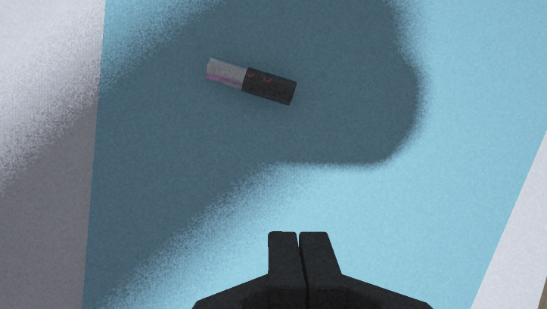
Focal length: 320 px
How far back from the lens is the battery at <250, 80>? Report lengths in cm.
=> 17
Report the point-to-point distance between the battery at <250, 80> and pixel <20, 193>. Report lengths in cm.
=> 18
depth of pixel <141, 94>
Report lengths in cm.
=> 19
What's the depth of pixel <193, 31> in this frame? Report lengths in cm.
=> 18
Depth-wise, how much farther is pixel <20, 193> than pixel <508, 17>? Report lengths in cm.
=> 3
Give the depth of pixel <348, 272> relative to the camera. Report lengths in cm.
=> 22
